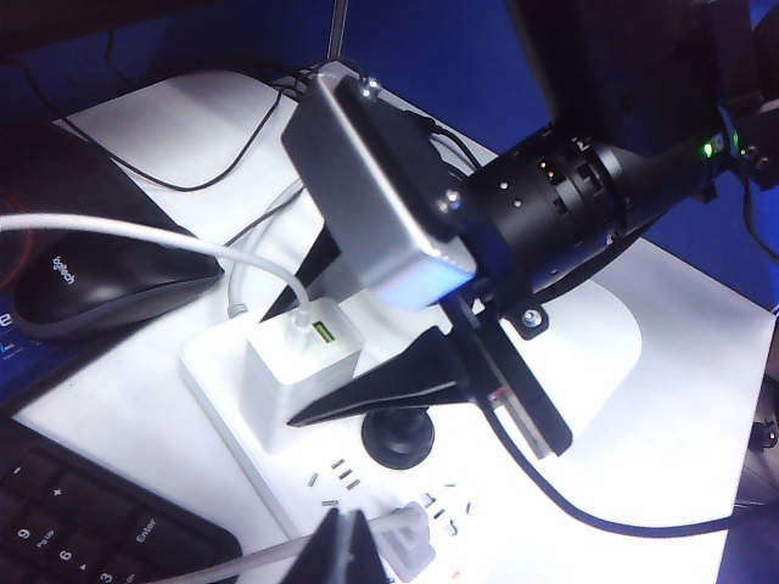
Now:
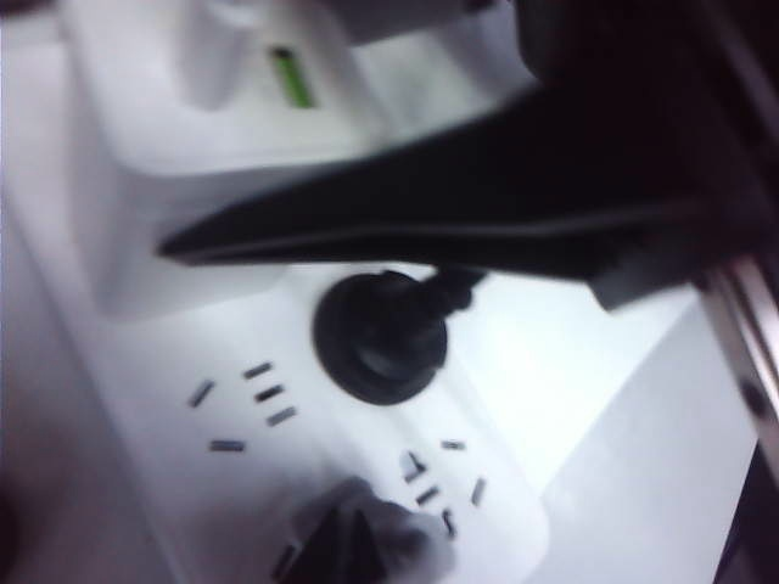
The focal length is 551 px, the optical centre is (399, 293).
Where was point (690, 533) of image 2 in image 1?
[689, 545]
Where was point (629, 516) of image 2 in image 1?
[632, 537]
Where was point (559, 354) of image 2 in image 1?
hidden
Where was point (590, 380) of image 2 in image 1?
hidden
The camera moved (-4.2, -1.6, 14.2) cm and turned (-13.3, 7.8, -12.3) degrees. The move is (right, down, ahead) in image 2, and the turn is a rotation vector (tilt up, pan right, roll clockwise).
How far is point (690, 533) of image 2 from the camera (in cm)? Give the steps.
Same point in image 1: (689, 545)
Lens distortion: small
With the camera's turn undone = (689, 545) rotated by (13.3, -7.8, 12.3) degrees = (542, 435)
Parallax in x = 542 - 690 = -148 px
Pixels from centre = 542 - 399 = 143 px
Depth = (focal length * move right - pixels from centre * move ahead) / parallax = (551 * (-4.2) - 143 * 14.2) / (-148) = (-2314.2 - 2030.6) / (-148) = -4344.8 / (-148) = 29.4 cm
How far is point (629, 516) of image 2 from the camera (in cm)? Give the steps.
Same point in image 1: (632, 537)
Lens distortion: small
With the camera's turn undone = (632, 537) rotated by (13.3, -7.8, 12.3) degrees = (497, 421)
Parallax in x = 497 - 629 = -132 px
Pixels from centre = 497 - 399 = 98 px
Depth = (focal length * move right - pixels from centre * move ahead) / parallax = (551 * (-4.2) - 98 * 14.2) / (-132) = (-2314.2 - 1391.6) / (-132) = -3705.8 / (-132) = 28.1 cm
